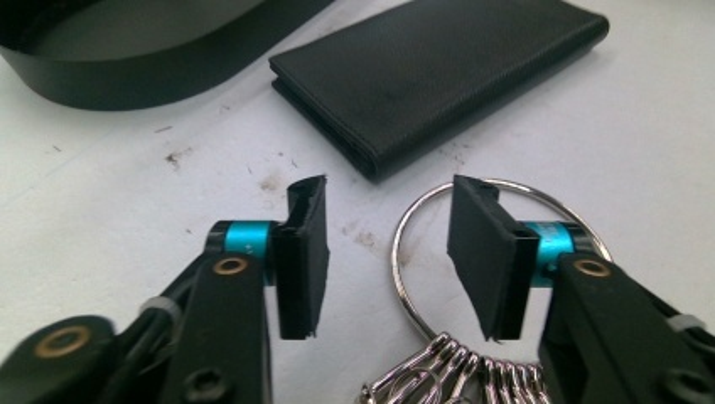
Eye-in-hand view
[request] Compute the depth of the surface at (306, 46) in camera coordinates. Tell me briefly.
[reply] About 20.2 cm from the camera.
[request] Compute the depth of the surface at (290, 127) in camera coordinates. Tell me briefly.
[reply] About 19.0 cm from the camera.
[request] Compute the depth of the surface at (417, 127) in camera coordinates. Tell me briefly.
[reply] About 16.7 cm from the camera.
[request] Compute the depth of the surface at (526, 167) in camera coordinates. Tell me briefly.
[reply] About 17.8 cm from the camera.
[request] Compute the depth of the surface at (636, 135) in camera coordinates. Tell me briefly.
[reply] About 19.3 cm from the camera.
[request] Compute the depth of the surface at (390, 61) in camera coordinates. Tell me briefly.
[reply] About 19.5 cm from the camera.
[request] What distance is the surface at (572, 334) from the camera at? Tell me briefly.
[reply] 6.2 cm.
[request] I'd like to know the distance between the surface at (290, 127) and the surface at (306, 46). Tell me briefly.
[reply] 4.9 cm
